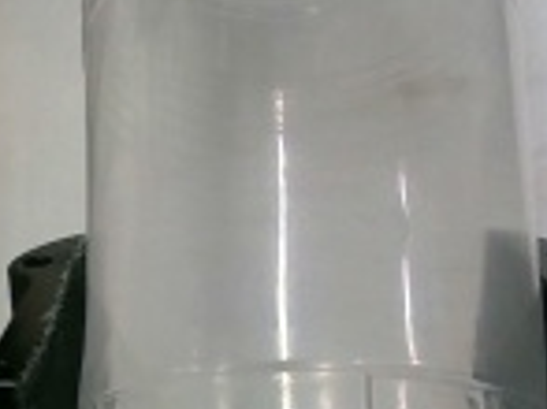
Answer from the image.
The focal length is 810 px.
**How far does the surface at column 195, row 150 lie from the point of view of this shot? Roughly is fine.**
roughly 8 cm

**Estimate the distance from the camera to the surface at column 68, row 373. Roughly is fine.**
roughly 9 cm

**Depth to the surface at column 336, row 146, please. Roughly is fine.**
roughly 8 cm

